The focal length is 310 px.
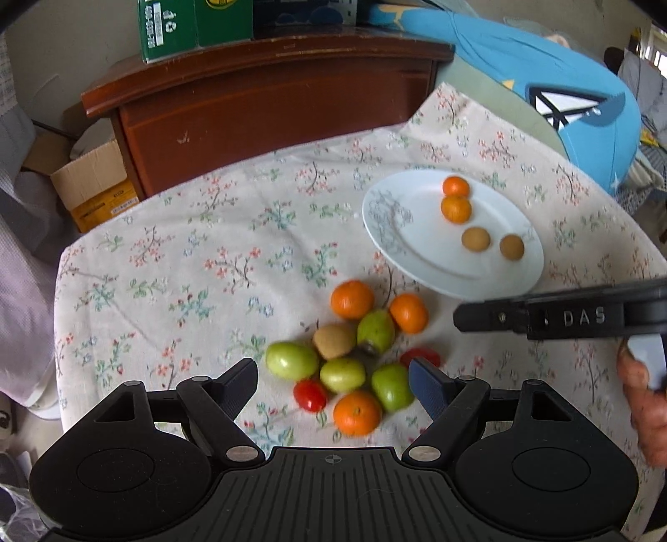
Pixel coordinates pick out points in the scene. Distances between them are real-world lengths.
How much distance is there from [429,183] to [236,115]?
0.244 meters

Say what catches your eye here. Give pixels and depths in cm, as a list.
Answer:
- floral tablecloth [217,250]: 28.5 cm
- kiwi [334,341]: 21.1 cm

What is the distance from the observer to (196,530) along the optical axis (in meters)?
0.036

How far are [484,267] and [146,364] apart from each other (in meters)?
0.314

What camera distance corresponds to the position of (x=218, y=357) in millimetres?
219

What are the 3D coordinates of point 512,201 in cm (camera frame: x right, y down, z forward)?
(24.1, -11.8, 36.2)

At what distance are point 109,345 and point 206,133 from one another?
0.247m

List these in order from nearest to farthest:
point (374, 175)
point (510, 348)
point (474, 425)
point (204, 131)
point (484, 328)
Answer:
point (474, 425) < point (484, 328) < point (510, 348) < point (204, 131) < point (374, 175)

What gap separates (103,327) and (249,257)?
15.5 centimetres

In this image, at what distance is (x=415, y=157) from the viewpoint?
1.331ft

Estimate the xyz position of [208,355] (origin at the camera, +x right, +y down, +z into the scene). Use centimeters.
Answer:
(-9.6, 5.1, 22.0)

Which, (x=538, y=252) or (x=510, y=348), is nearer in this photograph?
(x=510, y=348)

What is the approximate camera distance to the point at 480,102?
364 millimetres

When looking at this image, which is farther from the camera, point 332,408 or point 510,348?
point 510,348

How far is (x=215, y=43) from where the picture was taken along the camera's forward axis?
0.722 feet

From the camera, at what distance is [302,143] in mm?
386

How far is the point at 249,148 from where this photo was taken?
13.80 inches

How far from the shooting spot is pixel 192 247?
0.941ft
